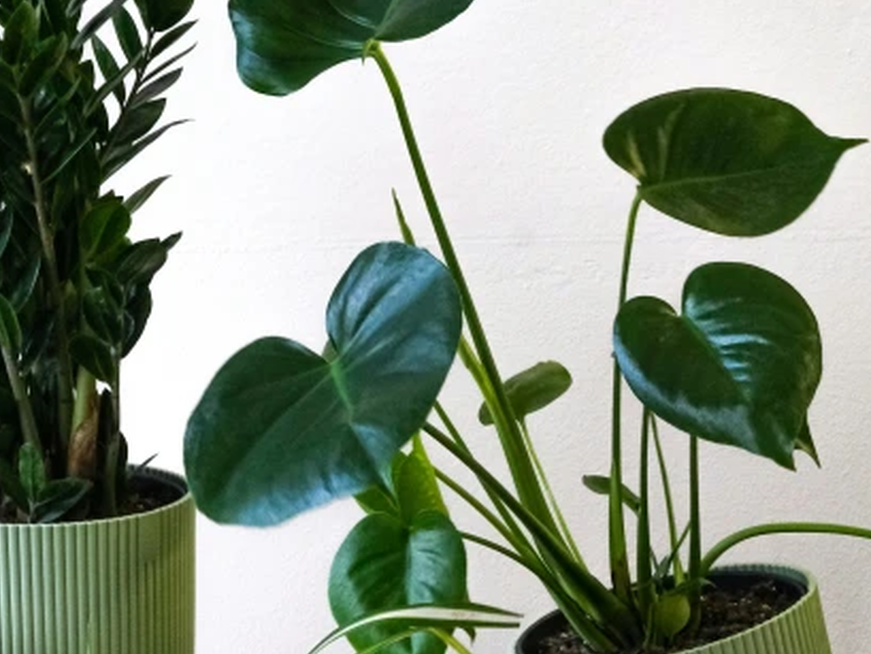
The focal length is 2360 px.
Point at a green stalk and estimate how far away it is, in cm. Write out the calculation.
Pixel: (469, 312)
Edge pixels: (375, 43), (554, 533)
Size in pixels = √((554 - 375)² + (533 - 43)²) = 522 px
True size ≈ 32.2 cm
Depth = focal length · true size / size in pixels = 2360 · 32.2 / 522 = 145.6 cm
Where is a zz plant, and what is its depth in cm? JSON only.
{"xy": [20, 180], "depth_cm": 152.9}
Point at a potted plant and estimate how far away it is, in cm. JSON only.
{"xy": [731, 363], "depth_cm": 131.7}
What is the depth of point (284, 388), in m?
1.30
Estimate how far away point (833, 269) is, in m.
1.94
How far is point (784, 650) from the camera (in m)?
1.43
